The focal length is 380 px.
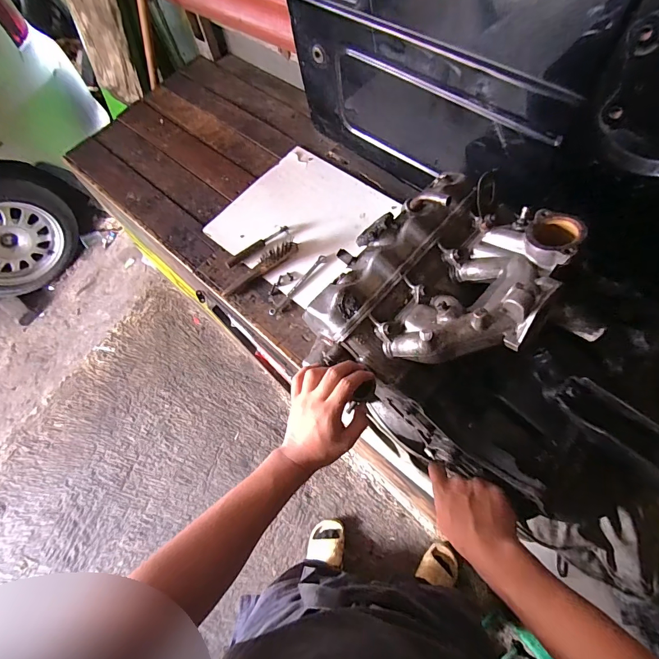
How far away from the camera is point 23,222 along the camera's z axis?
162.8 centimetres

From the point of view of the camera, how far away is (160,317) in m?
1.596

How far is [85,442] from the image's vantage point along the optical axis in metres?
1.396

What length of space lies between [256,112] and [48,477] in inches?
56.31

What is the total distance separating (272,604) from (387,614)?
287 millimetres

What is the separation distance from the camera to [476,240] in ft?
1.667

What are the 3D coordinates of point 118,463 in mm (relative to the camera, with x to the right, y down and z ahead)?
(-761, 483, 1359)

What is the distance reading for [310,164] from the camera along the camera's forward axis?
1.000 metres

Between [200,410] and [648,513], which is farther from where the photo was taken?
[200,410]

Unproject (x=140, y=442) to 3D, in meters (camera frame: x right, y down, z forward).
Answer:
(-0.697, 0.416, 1.391)

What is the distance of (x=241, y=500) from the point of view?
41.4 cm

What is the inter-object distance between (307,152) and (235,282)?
1.383ft

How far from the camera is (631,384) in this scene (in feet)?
1.664

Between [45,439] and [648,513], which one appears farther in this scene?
[45,439]

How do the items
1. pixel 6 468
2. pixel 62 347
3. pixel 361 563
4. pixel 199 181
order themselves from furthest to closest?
pixel 62 347 > pixel 6 468 > pixel 361 563 > pixel 199 181

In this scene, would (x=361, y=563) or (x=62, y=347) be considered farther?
(x=62, y=347)

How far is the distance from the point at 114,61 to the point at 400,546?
1882mm

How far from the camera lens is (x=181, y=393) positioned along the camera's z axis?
1.461 metres

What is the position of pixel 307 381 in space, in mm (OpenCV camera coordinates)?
(-27, 65, 468)

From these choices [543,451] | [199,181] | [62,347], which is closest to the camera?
[543,451]

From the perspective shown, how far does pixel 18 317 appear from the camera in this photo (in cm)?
174.7

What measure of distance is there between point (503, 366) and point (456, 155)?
0.619 metres

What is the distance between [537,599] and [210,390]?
1282mm
